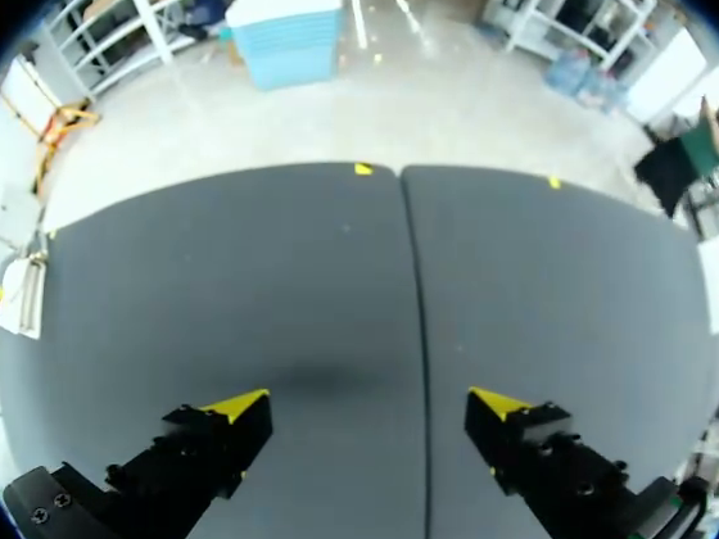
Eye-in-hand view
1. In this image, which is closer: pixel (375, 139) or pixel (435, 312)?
pixel (435, 312)
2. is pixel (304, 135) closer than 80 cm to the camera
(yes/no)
no
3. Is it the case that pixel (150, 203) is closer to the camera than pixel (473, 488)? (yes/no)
no
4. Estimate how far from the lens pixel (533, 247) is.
27.0 cm
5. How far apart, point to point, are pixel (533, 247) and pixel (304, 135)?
126.3 cm
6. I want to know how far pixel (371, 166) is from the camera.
28.7 cm
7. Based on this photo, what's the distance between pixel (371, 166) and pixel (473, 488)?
36.5 cm
